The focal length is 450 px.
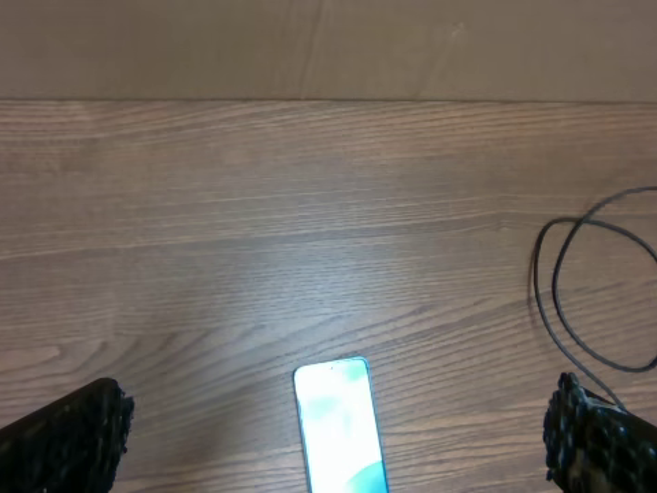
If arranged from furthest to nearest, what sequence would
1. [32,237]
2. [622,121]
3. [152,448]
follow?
1. [622,121]
2. [32,237]
3. [152,448]

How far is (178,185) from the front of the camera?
18.70 inches

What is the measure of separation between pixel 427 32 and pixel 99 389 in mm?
458

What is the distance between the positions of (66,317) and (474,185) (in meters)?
0.465

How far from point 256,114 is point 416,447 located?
0.401m

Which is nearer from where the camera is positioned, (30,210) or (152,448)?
(152,448)

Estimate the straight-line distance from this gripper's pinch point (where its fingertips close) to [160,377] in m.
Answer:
0.376

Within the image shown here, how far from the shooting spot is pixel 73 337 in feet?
1.375

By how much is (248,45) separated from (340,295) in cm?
26.7

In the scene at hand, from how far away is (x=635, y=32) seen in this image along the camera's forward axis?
0.484m

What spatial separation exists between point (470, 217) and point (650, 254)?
10.30 inches

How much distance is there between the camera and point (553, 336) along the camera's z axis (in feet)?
1.672

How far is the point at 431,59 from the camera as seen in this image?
1.606 feet

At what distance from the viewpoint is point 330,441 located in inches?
16.92

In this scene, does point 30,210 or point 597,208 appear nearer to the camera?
point 30,210

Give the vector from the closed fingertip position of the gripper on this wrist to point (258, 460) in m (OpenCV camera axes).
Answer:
(-0.069, 0.168, 0.325)

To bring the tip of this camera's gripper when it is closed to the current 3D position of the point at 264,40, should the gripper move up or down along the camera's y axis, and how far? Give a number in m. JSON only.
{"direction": "up", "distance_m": 0.233}

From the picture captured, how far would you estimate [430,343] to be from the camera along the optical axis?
481mm

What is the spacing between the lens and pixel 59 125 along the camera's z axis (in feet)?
1.537

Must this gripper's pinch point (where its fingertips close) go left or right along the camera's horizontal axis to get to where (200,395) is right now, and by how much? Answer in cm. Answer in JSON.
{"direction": "left", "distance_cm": 12.4}

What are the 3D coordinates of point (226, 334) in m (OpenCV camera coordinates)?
(-0.101, 0.088, 0.445)

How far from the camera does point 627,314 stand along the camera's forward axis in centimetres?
53.9

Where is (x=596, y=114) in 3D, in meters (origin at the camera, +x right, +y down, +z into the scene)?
(0.380, -0.188, 0.615)

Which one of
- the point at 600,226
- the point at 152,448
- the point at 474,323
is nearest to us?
the point at 152,448

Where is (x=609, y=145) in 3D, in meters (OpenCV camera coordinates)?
(0.393, -0.141, 0.604)

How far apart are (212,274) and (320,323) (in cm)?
12.2

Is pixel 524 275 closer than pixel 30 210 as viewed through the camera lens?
No
